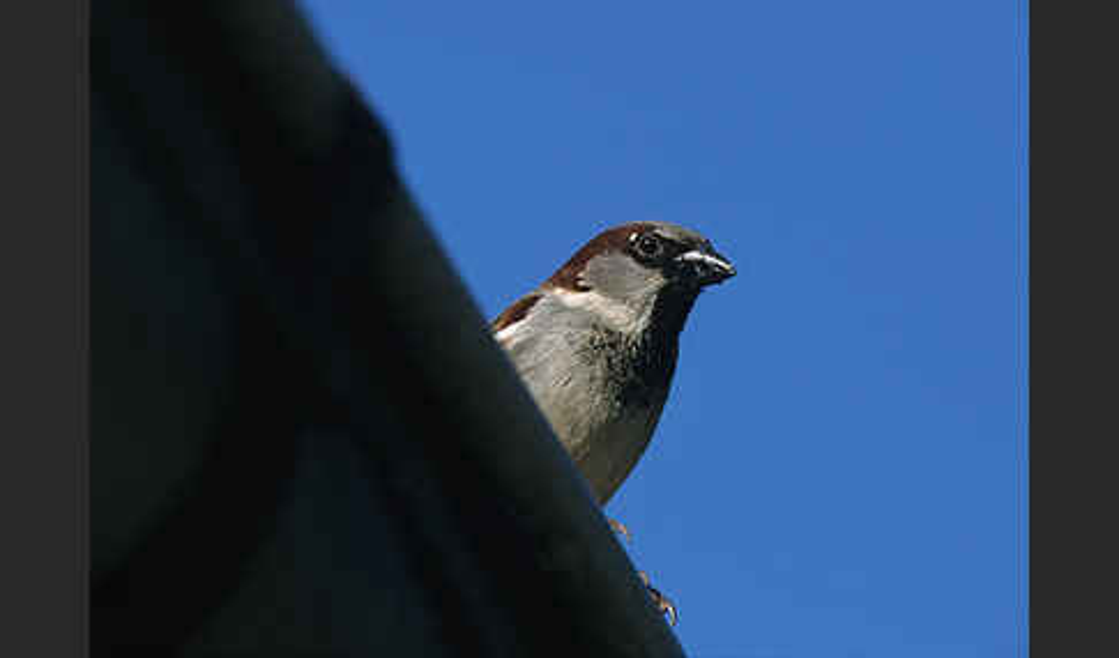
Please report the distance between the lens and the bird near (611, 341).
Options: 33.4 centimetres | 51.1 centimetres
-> 51.1 centimetres
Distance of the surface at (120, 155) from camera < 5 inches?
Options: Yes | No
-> No
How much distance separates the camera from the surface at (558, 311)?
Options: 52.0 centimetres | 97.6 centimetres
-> 52.0 centimetres
